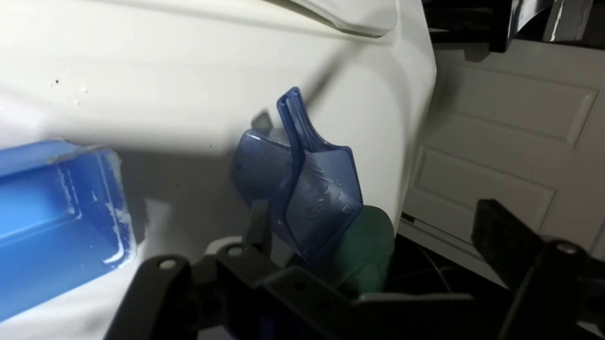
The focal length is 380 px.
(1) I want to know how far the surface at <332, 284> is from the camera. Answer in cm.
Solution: 38.2 cm.
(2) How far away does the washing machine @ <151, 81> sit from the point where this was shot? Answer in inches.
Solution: 8.4 in.
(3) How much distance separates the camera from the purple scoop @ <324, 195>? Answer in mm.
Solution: 241 mm.
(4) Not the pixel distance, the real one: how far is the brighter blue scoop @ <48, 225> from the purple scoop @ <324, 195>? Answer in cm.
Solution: 15.0 cm.
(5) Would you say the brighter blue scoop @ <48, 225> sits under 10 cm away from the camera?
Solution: No.
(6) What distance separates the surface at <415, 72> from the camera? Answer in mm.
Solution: 421 mm.
